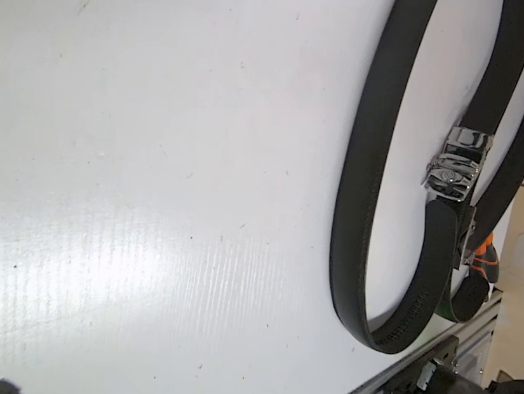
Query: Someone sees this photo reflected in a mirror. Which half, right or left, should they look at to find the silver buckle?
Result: Left.
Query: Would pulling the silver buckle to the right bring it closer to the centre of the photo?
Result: No.
